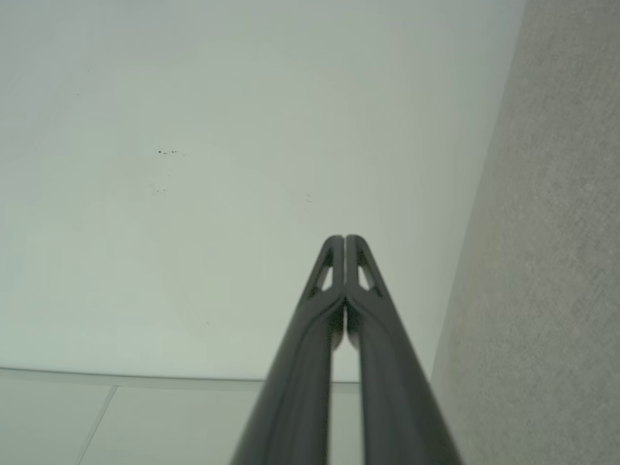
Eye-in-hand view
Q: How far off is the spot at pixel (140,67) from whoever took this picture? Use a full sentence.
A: The range from the camera to the spot at pixel (140,67) is 486 mm.
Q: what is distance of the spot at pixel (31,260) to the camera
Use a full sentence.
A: Looking through the camera, the spot at pixel (31,260) is about 670 mm away.
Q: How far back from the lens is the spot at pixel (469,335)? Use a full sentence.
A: The spot at pixel (469,335) lies at roughly 377 mm from the camera.
